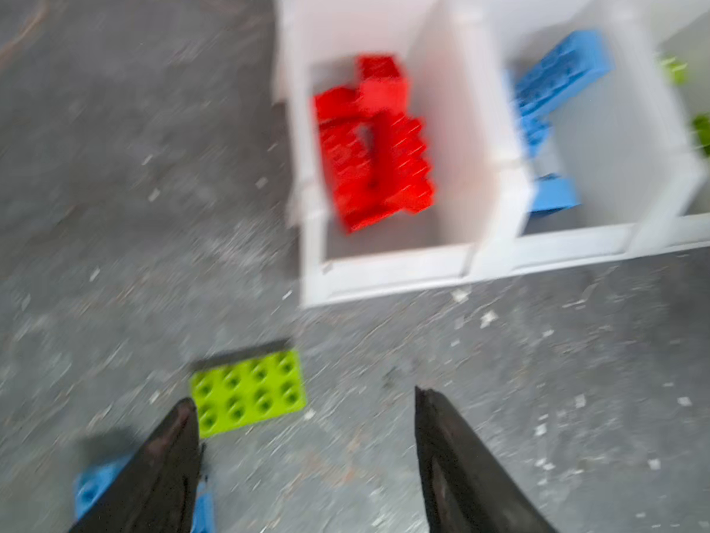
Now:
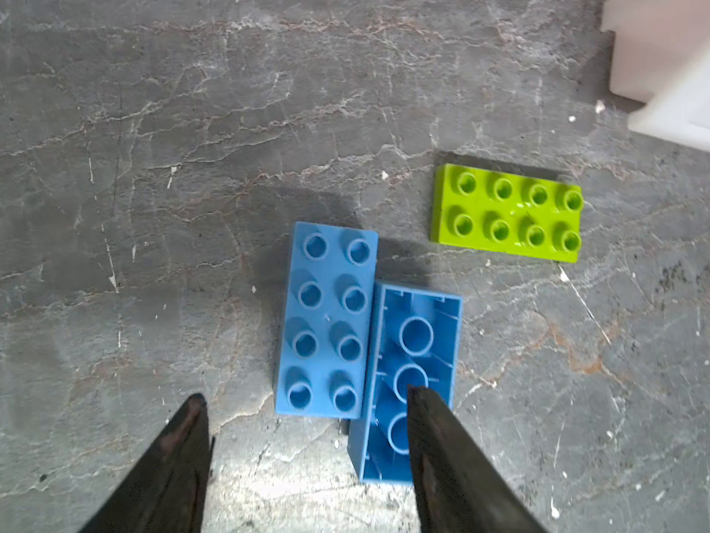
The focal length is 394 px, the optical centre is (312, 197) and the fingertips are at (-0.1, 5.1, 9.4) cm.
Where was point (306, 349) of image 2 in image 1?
out of view
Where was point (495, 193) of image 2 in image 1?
[229, 384]
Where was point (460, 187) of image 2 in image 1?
[200, 391]
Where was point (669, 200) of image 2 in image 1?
[374, 322]
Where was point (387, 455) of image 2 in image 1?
out of view
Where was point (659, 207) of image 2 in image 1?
[368, 331]
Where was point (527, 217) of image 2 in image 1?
[257, 391]
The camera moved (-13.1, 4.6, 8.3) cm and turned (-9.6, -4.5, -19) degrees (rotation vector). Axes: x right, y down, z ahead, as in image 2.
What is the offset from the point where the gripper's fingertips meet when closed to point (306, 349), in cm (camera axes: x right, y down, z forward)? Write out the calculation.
Match in image 1: out of view, so can't triangulate
Depth: about 14.1 cm
Right of the camera: about -0.2 cm
Down from the camera: about 5.1 cm
Offset = (right, down, depth) - fingertips = (-0.2, 5.1, 14.1) - (-0.1, 5.1, 9.4) = (-0.1, 0.0, 4.7) cm
Between the fingers? no
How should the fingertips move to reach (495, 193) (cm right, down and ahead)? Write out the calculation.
Match in image 1: (229, 384)
Lens distortion: small
Without the rotation = (229, 384) rotated by (9.6, 4.5, 19) degrees = (222, 278)
Parallax in x = 222 - 495 = -273 px
Pixels from centre = 222 - 312 = -90 px
Depth = (focal length * move right - pixels from centre * move ahead) / parallax = (394 * (-13.1) - (-90) * 8.3) / (-273) = (-5161.4 - (-747)) / (-273) = -4414.4 / (-273) = 16.2 cm
Right of the camera = (x - centre x) * depth / focal length = (495 - 312) * 16.2 / 394 = 7.5 cm
Down from the camera = (y - centre y) * depth / focal length = (193 - 197) * 16.2 / 394 = -0.2 cm
Offset = (right, down, depth) - fingertips = (7.5, -0.2, 16.2) - (-0.1, 5.1, 9.4) = (7.6, -5.3, 6.8) cm
Between the fingers? no
